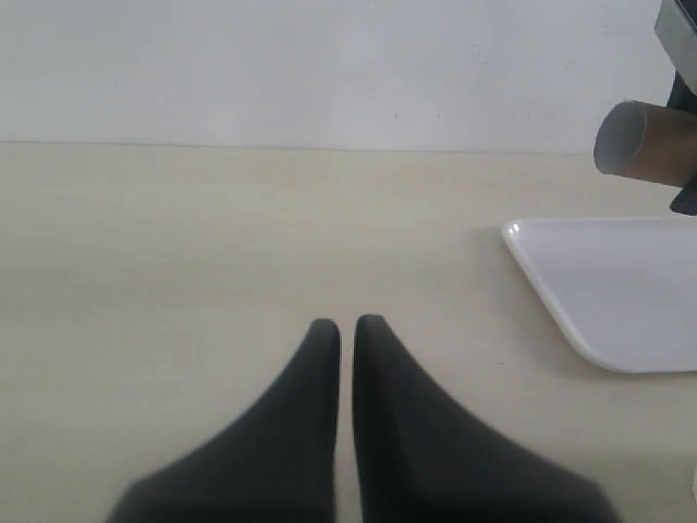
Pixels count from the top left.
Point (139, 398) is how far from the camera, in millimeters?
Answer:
I'd say 333 millimeters.
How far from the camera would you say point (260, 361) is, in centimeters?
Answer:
Around 36.1 centimeters.
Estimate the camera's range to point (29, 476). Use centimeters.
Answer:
Somewhere near 28.7 centimeters.
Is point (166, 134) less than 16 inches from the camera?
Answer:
No
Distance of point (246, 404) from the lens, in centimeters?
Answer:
Point (246, 404) sits about 33.1 centimeters away.
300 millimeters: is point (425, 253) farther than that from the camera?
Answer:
Yes
